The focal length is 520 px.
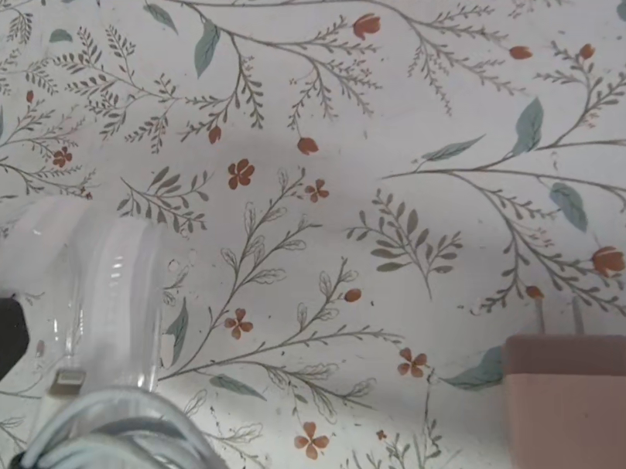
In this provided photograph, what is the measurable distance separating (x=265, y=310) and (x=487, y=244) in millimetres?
106

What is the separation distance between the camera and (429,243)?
25.4 centimetres

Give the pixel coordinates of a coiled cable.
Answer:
(118, 437)

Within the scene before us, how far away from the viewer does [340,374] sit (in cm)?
24.0

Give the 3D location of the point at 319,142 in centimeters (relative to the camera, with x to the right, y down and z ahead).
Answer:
(0.1, -4.6, 28.6)

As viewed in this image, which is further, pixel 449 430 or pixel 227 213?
pixel 227 213

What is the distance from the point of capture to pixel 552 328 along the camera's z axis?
0.232 m

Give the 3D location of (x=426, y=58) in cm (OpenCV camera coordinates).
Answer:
(5.7, -8.6, 29.1)

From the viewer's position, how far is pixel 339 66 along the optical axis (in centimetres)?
30.1

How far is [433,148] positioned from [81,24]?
265mm

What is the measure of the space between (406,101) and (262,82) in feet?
0.275

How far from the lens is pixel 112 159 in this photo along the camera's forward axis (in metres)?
0.312

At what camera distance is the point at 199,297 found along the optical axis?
26.7 cm

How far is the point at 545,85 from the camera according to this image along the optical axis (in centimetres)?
27.2

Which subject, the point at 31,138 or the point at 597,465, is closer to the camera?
the point at 597,465

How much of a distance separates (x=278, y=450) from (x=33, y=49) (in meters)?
0.320

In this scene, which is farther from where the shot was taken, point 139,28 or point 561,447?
point 139,28

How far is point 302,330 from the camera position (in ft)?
0.821
